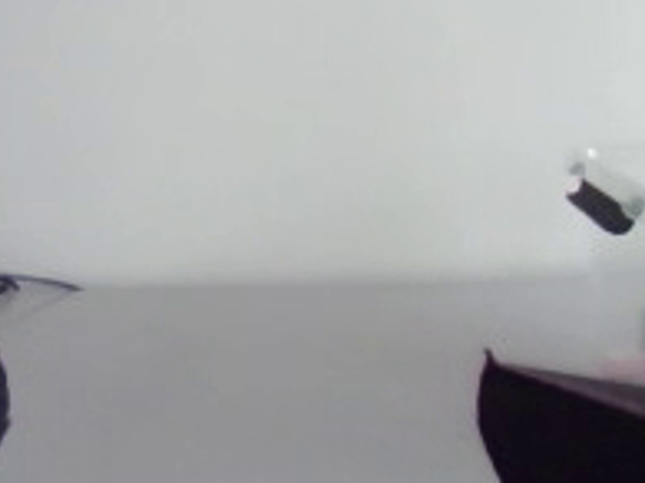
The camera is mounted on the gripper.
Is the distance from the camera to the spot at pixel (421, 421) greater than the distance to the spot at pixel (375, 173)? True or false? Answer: false
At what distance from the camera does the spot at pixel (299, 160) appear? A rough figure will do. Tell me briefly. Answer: It's about 795 mm away.
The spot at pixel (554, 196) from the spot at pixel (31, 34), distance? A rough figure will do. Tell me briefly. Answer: I get 606 mm.
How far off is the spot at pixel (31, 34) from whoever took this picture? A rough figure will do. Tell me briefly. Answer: Maybe 769 mm.
